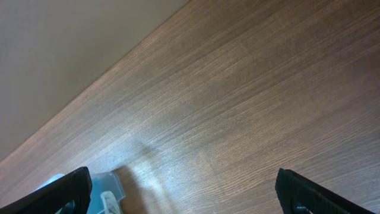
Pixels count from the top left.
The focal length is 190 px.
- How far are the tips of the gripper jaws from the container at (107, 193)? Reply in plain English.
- The Euclidean distance from the gripper fingertips to the container at (107, 193) is 360 mm.
